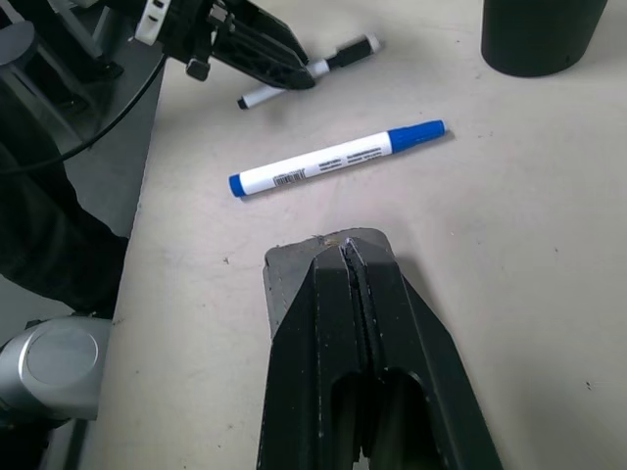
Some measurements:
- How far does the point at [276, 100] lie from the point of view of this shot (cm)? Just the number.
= 27.3
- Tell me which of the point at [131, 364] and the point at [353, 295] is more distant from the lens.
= point at [131, 364]
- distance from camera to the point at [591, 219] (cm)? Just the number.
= 17.2
